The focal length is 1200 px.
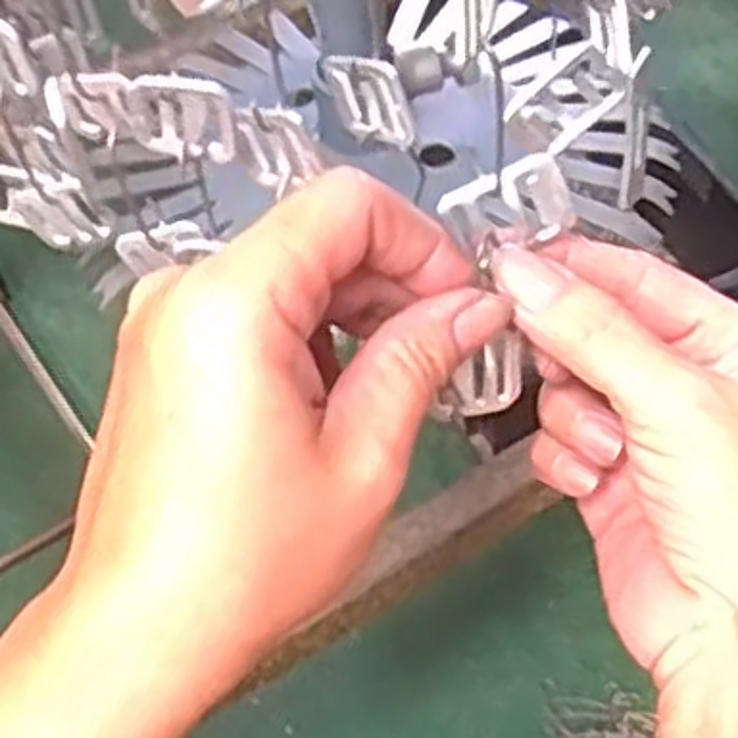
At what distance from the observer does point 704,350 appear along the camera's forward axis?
0.29 meters

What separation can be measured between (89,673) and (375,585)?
0.39m

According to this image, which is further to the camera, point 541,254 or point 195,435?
point 541,254

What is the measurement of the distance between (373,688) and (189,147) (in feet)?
1.69

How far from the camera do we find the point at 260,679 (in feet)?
2.01

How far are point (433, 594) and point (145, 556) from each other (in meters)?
0.55

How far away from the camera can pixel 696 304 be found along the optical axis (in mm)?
292

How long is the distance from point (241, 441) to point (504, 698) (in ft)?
1.76

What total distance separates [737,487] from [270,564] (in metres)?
0.10

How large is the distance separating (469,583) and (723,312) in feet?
1.63

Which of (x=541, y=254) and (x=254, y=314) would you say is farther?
(x=541, y=254)

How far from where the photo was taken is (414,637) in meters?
0.76

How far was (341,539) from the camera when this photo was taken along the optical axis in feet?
0.81

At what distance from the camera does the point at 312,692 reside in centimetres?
75.5

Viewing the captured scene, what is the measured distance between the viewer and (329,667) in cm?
76.1

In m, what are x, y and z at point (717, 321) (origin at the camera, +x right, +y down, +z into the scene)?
(0.087, -0.012, 0.291)

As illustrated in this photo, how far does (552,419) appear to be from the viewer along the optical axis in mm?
311

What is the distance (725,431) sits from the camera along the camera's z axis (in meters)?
0.26

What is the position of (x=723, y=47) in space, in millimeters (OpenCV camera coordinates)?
(352, -320, 1172)

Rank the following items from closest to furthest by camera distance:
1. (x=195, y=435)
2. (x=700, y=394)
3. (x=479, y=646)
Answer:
(x=195, y=435), (x=700, y=394), (x=479, y=646)

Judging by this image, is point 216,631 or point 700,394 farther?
point 700,394

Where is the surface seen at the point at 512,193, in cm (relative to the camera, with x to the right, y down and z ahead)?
(3.3, -4.0, 27.6)

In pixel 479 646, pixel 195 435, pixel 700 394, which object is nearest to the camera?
pixel 195 435
